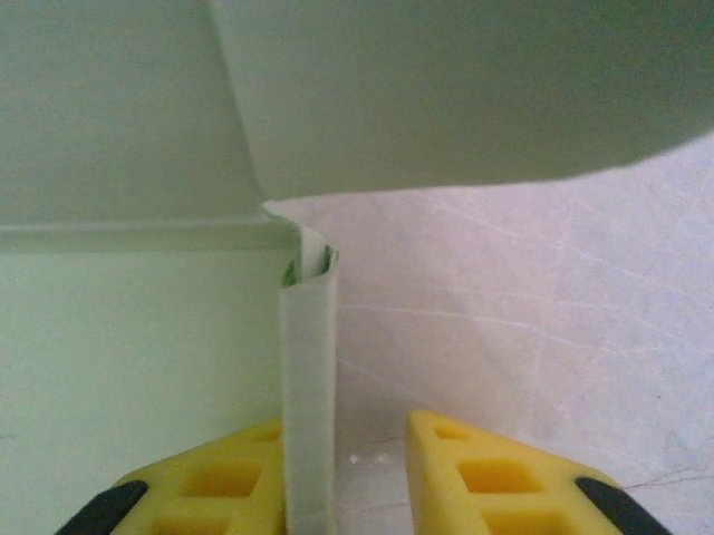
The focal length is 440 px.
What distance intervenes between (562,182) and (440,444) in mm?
56

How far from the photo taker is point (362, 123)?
0.266 ft

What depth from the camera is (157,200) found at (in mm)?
86

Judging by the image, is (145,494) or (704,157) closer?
(145,494)

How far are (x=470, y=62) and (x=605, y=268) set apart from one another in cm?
5.0

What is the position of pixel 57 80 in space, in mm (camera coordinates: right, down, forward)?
(-55, -36, 82)

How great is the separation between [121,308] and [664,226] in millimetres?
113

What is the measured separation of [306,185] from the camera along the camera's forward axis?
85mm

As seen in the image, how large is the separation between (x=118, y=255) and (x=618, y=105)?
0.329ft

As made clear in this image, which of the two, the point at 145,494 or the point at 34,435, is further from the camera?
the point at 34,435

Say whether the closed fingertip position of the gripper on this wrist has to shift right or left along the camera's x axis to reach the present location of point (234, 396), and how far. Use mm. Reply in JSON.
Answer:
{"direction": "left", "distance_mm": 27}

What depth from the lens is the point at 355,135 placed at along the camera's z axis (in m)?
0.082

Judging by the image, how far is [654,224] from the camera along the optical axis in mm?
88

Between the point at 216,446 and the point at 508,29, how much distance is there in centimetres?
8.9

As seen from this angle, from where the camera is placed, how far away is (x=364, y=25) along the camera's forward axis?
7.7 cm

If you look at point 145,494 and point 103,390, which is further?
point 103,390

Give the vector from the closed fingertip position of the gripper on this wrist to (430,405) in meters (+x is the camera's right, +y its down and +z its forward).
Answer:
(0.016, -0.005, 0.003)

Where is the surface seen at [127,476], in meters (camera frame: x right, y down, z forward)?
(-0.035, 0.032, 0.067)

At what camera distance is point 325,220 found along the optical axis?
0.290ft

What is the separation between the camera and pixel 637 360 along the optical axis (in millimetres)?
93

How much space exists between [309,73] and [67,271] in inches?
2.51

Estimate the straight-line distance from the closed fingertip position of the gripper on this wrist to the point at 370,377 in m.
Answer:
0.012

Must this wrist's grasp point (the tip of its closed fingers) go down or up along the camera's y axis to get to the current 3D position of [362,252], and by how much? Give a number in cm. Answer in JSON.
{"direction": "up", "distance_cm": 3.8}

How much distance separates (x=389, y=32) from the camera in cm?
7.7

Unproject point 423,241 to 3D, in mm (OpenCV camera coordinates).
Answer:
(15, -6, 89)
